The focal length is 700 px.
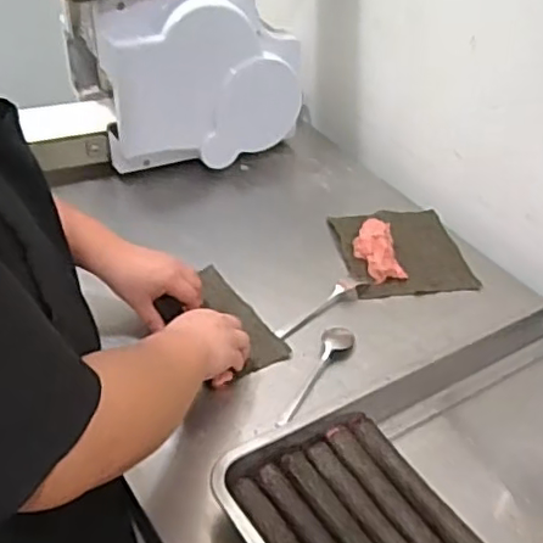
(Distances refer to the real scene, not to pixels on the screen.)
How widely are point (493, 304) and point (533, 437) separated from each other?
0.20 meters

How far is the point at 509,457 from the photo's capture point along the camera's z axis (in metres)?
0.76

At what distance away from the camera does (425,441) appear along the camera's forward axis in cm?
75.3

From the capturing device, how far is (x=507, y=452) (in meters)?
0.76

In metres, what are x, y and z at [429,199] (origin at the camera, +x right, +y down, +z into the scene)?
(0.266, -0.120, 1.166)

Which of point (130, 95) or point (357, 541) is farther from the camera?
point (130, 95)

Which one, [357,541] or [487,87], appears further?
[487,87]

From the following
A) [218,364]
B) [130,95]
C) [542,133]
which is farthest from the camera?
[130,95]

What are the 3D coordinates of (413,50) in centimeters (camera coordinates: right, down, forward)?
(22.7, -34.6, 111.6)

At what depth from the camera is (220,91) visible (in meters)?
1.10

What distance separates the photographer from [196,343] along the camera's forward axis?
68.4 centimetres

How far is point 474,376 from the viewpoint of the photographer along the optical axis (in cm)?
82.0

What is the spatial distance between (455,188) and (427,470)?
0.53 m

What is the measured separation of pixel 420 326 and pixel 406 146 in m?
0.41

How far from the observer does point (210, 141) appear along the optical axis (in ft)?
3.72

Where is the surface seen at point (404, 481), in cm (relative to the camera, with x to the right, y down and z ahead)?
(13.4, 21.0, 67.9)

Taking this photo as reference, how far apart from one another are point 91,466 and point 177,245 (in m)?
0.55

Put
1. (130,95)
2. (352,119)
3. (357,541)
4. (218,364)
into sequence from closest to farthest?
(357,541) < (218,364) < (130,95) < (352,119)

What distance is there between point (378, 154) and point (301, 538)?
2.586ft

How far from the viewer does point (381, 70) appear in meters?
1.19

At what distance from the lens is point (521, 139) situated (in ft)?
3.13

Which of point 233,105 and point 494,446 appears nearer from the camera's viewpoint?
point 494,446

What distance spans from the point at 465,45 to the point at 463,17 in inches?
1.48
